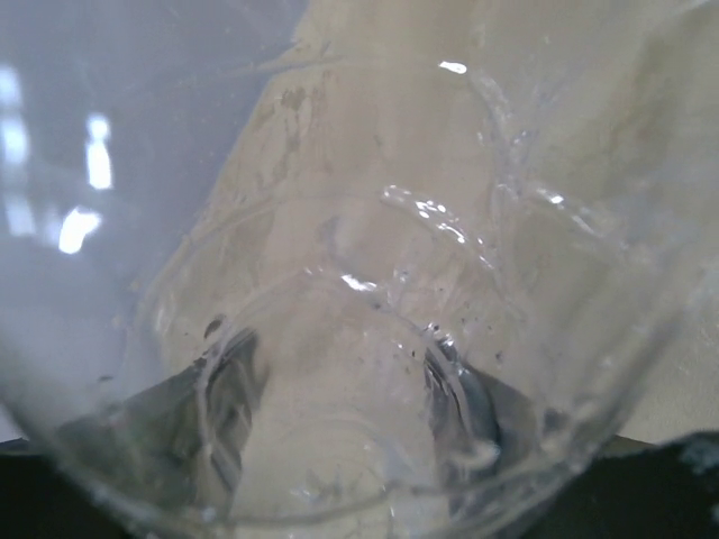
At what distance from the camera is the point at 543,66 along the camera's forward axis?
25.5 centimetres

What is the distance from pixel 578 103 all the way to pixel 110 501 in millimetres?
262

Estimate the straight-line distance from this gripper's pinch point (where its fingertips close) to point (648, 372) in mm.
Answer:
141

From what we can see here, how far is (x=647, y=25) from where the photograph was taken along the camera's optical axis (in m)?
0.217

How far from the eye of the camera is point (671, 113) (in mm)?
203

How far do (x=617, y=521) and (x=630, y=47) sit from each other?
25.1cm

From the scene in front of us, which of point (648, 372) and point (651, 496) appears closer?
point (651, 496)

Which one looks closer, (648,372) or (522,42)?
(648,372)

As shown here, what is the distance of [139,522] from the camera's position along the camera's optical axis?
6.9cm

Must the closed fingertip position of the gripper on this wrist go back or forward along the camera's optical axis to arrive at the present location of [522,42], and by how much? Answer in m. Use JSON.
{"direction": "forward", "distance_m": 0.120}

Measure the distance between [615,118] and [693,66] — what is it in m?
0.036

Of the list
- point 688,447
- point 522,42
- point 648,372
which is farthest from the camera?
point 522,42

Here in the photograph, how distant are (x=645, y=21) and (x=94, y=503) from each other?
28.6 centimetres

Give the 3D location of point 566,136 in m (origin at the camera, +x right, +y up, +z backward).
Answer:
(0.109, 0.075, -0.237)

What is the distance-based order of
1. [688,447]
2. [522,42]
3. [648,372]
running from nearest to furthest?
[688,447] → [648,372] → [522,42]

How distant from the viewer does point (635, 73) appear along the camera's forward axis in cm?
21.7

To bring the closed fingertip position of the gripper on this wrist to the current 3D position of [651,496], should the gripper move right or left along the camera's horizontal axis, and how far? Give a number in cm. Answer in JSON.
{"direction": "right", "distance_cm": 3.4}

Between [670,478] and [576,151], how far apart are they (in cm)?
22.8

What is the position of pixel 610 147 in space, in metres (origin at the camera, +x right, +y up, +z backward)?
(0.124, 0.064, -0.220)

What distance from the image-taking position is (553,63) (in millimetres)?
251

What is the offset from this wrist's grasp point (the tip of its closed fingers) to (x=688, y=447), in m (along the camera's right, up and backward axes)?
(0.034, 0.010, 0.113)

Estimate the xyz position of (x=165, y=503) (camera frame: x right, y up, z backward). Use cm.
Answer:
(-3.6, -4.2, -7.9)

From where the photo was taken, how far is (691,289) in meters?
0.185

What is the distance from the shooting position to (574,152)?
23.2 cm

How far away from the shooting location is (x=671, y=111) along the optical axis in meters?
0.203
